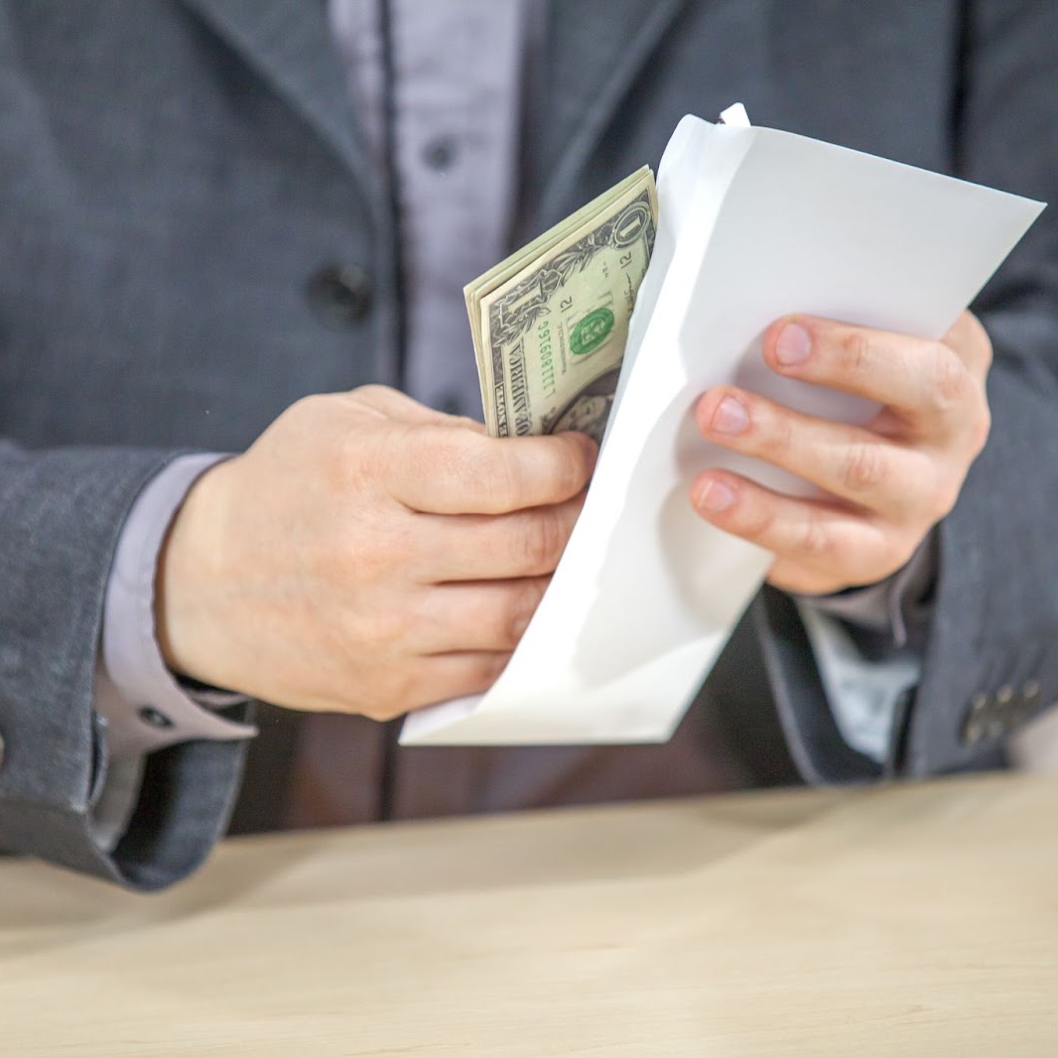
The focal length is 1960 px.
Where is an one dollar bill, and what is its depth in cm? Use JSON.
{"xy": [565, 317], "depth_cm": 55.7}
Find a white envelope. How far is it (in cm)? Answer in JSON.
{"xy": [687, 346], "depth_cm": 55.8}
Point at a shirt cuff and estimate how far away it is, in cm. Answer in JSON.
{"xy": [134, 634], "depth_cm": 63.9}
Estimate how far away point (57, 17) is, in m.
0.746
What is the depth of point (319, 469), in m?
0.575
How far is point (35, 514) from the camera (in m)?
0.645
